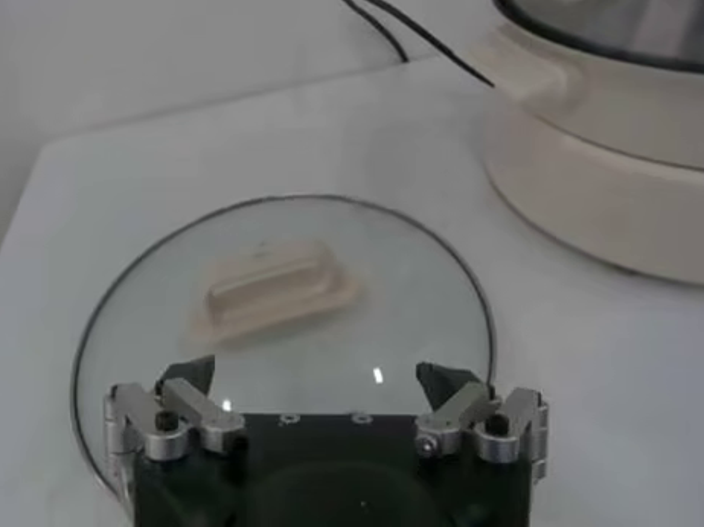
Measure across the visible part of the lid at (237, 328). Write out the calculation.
Physical span ≈ 28.6 cm
Opposite edges: (74, 366), (471, 276)
Span in pixels = √((471 − 74)² + (366 − 276)²) = 407 px
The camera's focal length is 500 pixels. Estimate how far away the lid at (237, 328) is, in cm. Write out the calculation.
Depth = focal length × physical span / span in pixels = 500 × 28.6 / 407 = 35.1 cm
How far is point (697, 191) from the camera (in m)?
0.284
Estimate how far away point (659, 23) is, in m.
0.252
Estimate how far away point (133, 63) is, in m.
0.569
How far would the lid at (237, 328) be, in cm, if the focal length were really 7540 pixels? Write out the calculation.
Depth = focal length × physical span / span in pixels = 7540 × 28.6 / 407 = 529.8 cm
